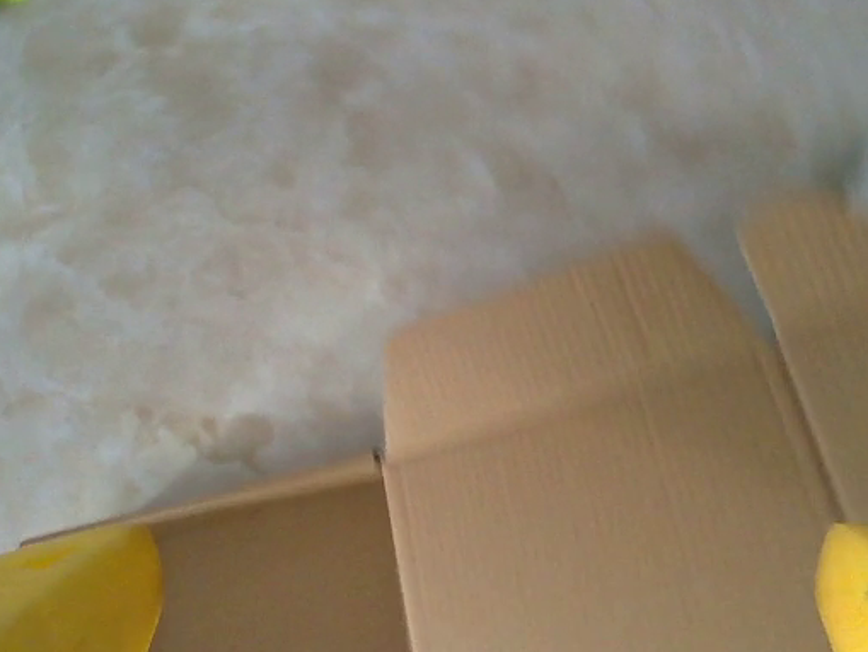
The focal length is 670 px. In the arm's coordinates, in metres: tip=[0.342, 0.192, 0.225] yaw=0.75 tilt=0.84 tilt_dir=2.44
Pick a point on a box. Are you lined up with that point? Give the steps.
Box: at (590, 519)
Where the gripper would land if it went straight down: (541, 568)
Offset right in the image ≈ 0.017 m
Offset up in the image ≈ 0.015 m
Image right, in the arm's axes = (cos(yaw), sin(yaw)) = (cos(0.75), sin(0.75)) = (0.732, 0.682)
Image up, in the arm's axes = (-sin(yaw), cos(yaw)) = (-0.682, 0.732)
Move = offset right · image right + offset up · image up = 0.017 · (0.732, 0.682) + 0.015 · (-0.682, 0.732) = (0.002, 0.023) m
Goal = tip + move = (0.342, 0.192) + (0.002, 0.023) = (0.344, 0.215) m
Length of the move = √(0.002² + 0.023²) = 0.023 m
Lined up (within 0.02 m)? 0.023 ≥ 0.02, so no
